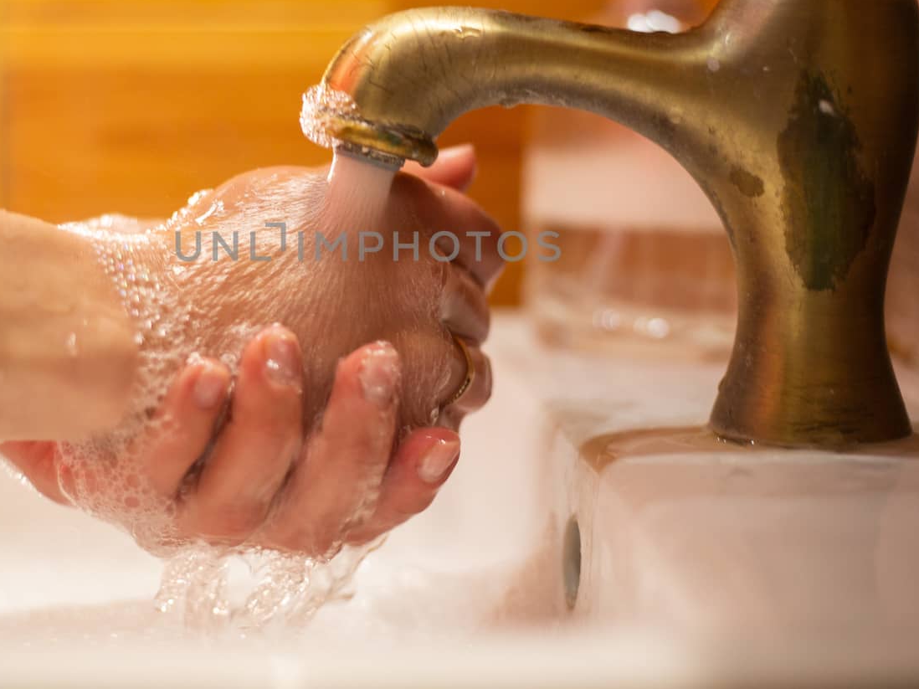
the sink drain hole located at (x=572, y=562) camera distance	49.2 cm
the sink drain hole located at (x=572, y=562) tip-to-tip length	2.4 cm
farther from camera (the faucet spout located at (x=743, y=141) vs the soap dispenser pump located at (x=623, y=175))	the soap dispenser pump
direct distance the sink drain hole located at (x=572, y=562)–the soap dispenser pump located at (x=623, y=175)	20.0 cm
